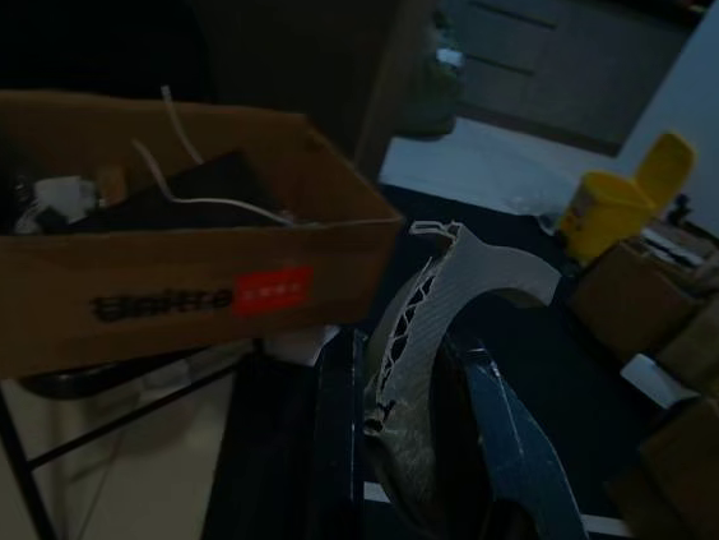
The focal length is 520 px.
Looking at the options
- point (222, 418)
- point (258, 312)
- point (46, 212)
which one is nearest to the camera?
point (46, 212)

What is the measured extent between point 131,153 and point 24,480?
479mm

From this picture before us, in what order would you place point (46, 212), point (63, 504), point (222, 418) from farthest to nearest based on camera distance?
point (222, 418) → point (63, 504) → point (46, 212)

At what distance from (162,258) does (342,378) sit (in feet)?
1.589

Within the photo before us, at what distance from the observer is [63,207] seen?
2.180ft

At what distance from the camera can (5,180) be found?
700 millimetres

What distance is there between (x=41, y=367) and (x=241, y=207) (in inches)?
10.63

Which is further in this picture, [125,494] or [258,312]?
[125,494]

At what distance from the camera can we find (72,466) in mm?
871

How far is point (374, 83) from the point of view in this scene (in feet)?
3.091

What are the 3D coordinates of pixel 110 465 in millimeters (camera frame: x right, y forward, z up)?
(-429, 889, -336)

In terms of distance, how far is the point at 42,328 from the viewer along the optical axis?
51.5 centimetres

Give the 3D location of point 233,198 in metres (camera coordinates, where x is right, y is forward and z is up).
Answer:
(-0.145, 0.606, 0.083)

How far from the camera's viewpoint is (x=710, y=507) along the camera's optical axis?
88.3 centimetres

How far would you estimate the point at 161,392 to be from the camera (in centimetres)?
101.9

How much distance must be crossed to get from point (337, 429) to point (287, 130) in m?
0.838

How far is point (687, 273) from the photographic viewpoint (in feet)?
4.335

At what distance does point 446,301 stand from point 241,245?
492 mm

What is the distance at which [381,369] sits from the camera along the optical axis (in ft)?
0.265

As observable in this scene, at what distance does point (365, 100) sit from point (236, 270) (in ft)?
1.683

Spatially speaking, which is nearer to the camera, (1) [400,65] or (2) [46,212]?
(2) [46,212]

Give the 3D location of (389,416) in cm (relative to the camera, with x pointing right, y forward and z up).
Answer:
(0.5, 8.0, -2.3)
